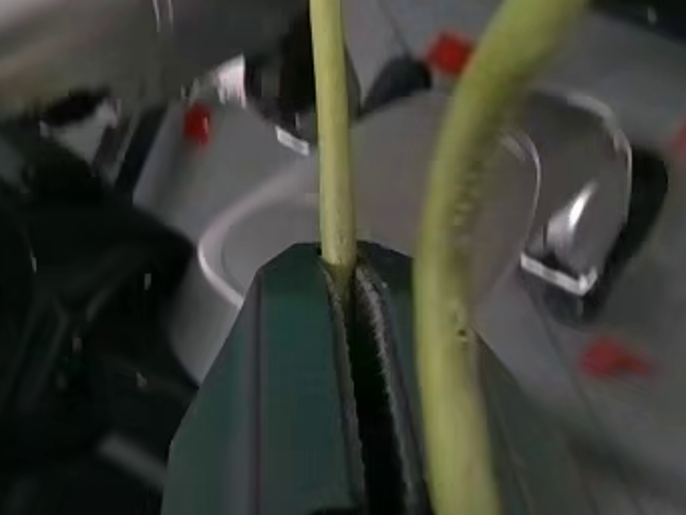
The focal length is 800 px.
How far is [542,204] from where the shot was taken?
399 millimetres

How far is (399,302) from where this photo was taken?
75 mm

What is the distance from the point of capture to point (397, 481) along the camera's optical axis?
0.215 feet

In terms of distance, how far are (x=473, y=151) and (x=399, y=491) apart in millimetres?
27

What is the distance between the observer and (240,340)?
2.92 inches

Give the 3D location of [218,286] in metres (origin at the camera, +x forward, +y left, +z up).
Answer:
(0.276, 0.043, -0.010)

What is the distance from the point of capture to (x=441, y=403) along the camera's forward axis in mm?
65

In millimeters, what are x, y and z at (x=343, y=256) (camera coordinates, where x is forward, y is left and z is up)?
(87, 0, 0)

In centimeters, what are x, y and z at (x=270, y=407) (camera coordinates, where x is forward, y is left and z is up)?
(6.5, 0.6, -1.2)

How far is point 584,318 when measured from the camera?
2.740 feet

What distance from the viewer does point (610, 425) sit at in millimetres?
848

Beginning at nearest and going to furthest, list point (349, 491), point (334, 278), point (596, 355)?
point (349, 491)
point (334, 278)
point (596, 355)

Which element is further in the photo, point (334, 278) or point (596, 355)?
point (596, 355)

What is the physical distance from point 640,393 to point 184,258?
0.647 metres

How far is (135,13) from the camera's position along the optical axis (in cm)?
44.7

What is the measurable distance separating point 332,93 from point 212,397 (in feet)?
0.130

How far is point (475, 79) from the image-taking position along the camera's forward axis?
2.47 inches

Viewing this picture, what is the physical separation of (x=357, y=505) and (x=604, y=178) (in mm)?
489

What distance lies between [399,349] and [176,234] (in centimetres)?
25.9

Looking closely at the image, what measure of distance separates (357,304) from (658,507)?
2.781 feet

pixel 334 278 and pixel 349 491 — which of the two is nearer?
pixel 349 491

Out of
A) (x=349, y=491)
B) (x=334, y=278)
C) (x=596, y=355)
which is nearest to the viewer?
(x=349, y=491)

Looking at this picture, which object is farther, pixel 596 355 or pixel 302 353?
pixel 596 355
